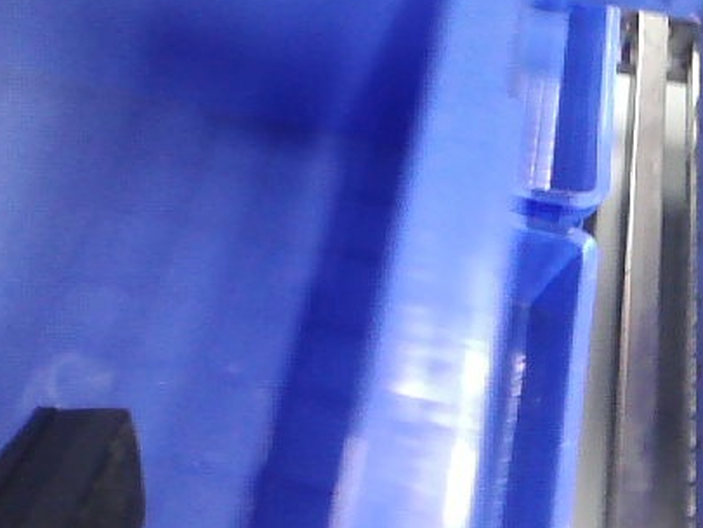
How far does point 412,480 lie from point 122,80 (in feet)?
0.925

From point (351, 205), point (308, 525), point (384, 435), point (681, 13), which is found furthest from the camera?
point (681, 13)

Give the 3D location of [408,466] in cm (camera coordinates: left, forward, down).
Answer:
(-1.1, 16.0, 3.7)

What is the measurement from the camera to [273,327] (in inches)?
13.58

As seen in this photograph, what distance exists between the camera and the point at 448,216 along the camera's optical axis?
7.22 inches

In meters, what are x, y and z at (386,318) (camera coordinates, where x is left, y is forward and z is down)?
(-0.007, 0.173, 0.011)

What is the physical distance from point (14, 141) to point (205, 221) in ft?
0.292

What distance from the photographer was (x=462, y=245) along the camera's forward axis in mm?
181

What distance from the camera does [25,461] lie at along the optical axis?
10.4cm

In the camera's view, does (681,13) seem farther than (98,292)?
Yes

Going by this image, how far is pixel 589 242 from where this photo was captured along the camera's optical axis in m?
0.797

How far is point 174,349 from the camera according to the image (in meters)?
0.340

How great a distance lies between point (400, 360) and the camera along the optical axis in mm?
171

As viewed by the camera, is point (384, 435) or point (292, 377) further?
point (292, 377)

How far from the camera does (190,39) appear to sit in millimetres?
358

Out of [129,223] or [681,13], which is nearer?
[129,223]

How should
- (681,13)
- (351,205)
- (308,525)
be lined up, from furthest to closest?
(681,13) → (351,205) → (308,525)

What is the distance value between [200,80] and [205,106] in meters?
0.014

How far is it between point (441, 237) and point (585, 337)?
0.643 metres

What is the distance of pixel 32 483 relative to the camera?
101 mm

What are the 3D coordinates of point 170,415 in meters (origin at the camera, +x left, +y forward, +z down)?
(0.067, 0.328, 0.056)

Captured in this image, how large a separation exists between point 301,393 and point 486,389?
6.90 inches

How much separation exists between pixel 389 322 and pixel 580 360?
64.6 centimetres
